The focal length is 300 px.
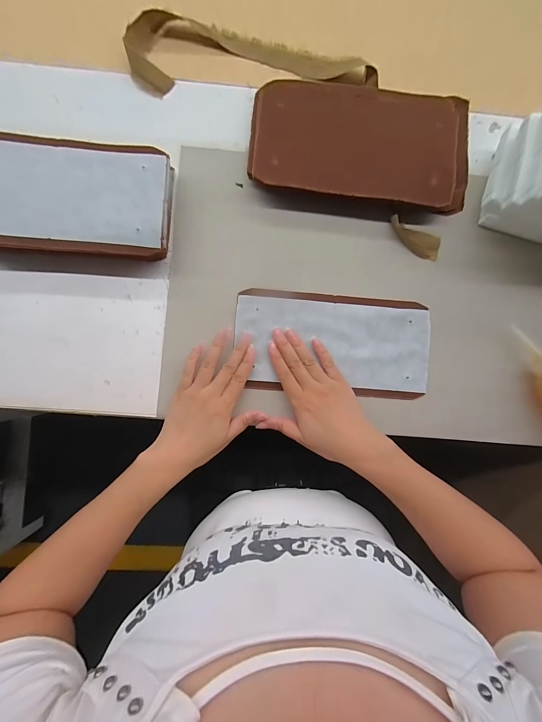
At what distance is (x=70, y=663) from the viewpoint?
8.10 inches

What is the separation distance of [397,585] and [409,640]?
1.27 inches

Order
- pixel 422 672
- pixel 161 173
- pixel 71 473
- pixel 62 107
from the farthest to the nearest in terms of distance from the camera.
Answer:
pixel 71 473 → pixel 62 107 → pixel 161 173 → pixel 422 672

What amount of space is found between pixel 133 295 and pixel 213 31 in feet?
1.222

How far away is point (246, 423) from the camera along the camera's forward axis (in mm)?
357

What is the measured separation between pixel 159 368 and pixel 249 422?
0.136m

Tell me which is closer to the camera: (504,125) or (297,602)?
(297,602)

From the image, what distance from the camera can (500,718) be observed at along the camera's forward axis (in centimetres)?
16.3

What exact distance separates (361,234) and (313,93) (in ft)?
0.594

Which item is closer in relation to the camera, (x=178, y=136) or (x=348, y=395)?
(x=348, y=395)

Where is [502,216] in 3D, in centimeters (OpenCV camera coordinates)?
(28.4, -17.8, 36.3)

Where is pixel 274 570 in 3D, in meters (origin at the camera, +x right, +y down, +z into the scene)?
(0.003, 0.161, 0.226)

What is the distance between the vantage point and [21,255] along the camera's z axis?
37.1cm

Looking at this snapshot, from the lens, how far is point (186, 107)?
0.407 meters

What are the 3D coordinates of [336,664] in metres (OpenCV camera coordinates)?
(0.040, 0.186, 0.181)

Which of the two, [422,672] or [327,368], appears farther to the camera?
[327,368]

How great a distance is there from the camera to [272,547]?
24.3cm

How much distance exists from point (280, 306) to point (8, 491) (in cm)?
105.1

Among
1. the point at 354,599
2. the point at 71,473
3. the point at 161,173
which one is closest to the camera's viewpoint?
the point at 354,599

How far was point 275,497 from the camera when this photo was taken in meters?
0.383

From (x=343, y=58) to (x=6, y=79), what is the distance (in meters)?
0.439

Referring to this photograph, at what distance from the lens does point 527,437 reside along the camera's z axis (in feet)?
1.328

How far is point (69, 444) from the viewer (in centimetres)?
97.5
